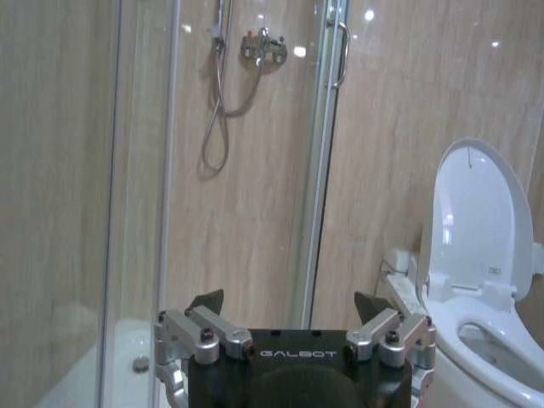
In camera coordinates, point x=444, y=240 has a depth of 1.08 meters.
The depth at point x=315, y=312 is 1.36 meters.
The 3D distance between point x=315, y=312 and point x=444, y=240 comes to 0.61 meters.
The range from the camera to point x=304, y=123 is 1.26 meters.
Of point x=290, y=278 and point x=99, y=142, the camera is closer to point x=99, y=142.
The distance from the camera to point x=328, y=200 is 1.33 meters.
